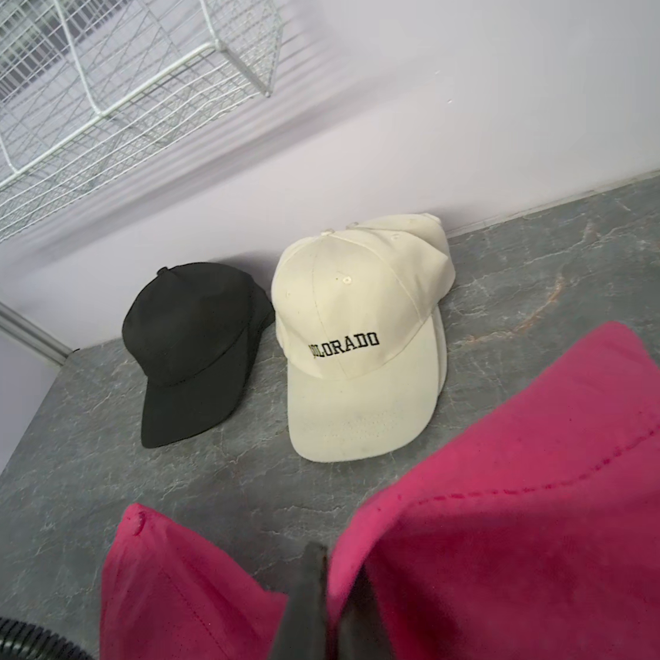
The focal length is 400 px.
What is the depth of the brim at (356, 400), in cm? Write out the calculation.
Actual size: about 17.3 cm
Edges: (288, 427), (444, 368)
Size in pixels = sqrt((444 - 288)^2 + (427 - 368)^2) = 167 px
Depth = focal length * actual size / size in pixels = 400 * 17.3 / 167 = 41.4 cm
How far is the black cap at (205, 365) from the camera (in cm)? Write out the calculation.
Actual size: about 19.5 cm
Edges: (186, 264), (216, 423)
Size in pixels = sqrt((216 - 186)^2 + (423 - 264)^2) = 162 px
Depth = focal length * actual size / size in pixels = 400 * 19.5 / 162 = 48.1 cm
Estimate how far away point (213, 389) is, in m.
0.488
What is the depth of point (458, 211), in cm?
47.8
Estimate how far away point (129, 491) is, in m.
0.505
